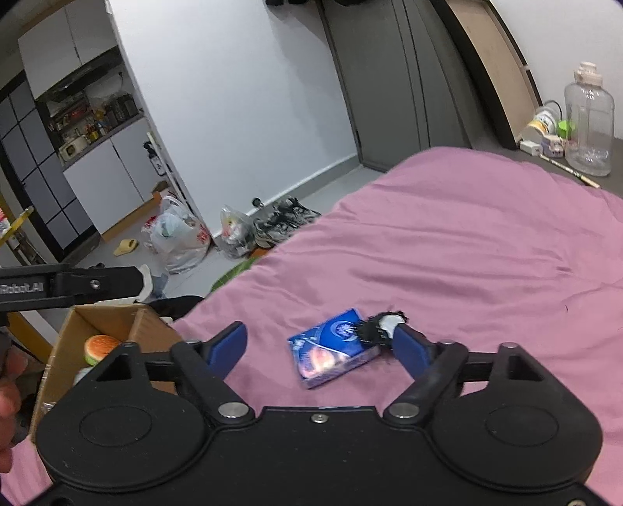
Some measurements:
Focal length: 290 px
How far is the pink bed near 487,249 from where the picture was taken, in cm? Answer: 29.1 cm
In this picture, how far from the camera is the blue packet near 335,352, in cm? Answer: 24.0 cm
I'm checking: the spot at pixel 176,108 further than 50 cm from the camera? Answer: Yes
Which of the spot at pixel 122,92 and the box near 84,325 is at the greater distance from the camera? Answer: The spot at pixel 122,92
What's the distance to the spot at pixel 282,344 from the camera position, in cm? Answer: 28.9 cm
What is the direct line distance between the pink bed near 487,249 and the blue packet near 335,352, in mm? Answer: 205 mm
